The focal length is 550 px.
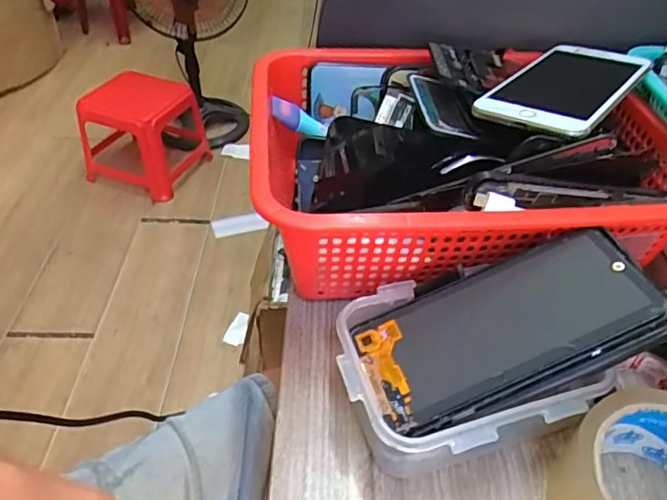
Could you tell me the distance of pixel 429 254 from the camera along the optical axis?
0.329 meters

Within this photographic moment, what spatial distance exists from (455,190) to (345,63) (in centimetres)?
17.9

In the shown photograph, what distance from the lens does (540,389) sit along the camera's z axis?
0.262m

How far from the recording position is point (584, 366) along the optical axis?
0.854ft

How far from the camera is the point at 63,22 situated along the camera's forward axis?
7.948ft

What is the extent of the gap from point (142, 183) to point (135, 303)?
406 mm

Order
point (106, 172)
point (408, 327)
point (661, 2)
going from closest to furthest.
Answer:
point (408, 327), point (661, 2), point (106, 172)

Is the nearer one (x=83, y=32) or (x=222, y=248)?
(x=222, y=248)

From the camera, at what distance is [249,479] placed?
0.465 metres

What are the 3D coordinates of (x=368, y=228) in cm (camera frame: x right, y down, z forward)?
(1.9, -1.2, 30.2)

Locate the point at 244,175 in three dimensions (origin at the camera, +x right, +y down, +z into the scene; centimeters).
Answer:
(-26.2, -22.0, 163.9)

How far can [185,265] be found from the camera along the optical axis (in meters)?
1.440

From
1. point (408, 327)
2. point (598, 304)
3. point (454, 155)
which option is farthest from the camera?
point (454, 155)

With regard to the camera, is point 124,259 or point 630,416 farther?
point 124,259

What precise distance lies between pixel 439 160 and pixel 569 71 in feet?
0.472

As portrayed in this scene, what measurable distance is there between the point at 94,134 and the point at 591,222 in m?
1.693

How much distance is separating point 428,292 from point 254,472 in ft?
0.858

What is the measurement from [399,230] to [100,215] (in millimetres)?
1468

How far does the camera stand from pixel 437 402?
10.40 inches

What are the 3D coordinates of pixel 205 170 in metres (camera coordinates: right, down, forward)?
(-0.387, -0.242, 1.684)

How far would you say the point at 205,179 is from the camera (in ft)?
5.399

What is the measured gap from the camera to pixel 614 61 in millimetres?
401

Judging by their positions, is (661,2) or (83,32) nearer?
(661,2)
